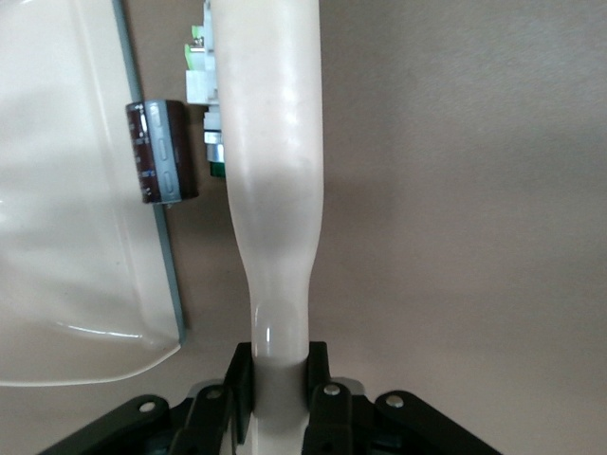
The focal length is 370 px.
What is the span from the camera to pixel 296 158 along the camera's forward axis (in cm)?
14.2

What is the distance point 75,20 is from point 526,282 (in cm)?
28.2

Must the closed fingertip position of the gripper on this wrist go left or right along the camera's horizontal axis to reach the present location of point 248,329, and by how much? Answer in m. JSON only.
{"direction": "left", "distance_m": 0.025}

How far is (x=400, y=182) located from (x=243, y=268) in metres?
0.105

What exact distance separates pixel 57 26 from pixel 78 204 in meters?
0.101

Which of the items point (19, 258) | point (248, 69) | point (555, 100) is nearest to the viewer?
point (248, 69)

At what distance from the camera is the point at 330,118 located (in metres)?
0.191

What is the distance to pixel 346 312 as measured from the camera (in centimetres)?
21.6

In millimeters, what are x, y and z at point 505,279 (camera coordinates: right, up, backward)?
(106, -27, -194)

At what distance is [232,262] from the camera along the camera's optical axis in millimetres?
223

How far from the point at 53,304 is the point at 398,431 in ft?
0.825

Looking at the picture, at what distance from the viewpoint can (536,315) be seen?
19.5cm

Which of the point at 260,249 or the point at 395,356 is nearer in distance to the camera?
the point at 260,249

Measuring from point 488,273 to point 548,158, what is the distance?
0.064 m

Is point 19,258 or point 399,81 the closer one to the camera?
point 399,81

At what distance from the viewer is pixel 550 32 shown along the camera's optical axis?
0.537 ft

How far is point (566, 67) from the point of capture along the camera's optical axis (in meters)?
0.166

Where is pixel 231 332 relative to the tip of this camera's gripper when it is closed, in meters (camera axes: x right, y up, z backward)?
(-0.037, -0.006, -0.071)

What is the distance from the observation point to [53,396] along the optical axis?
280mm

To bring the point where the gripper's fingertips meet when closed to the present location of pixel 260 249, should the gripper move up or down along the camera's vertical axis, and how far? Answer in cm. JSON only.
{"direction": "up", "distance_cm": 5.1}

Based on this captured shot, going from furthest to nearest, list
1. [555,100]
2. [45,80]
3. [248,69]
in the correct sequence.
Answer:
1. [45,80]
2. [555,100]
3. [248,69]

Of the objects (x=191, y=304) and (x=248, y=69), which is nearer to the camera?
(x=248, y=69)

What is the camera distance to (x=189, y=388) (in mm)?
253

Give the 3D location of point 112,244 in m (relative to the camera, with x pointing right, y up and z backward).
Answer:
(-0.123, -0.010, -0.231)

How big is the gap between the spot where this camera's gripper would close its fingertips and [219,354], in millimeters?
92

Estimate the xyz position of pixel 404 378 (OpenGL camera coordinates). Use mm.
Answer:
(59, -90, -219)

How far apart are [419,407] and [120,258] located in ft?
0.657
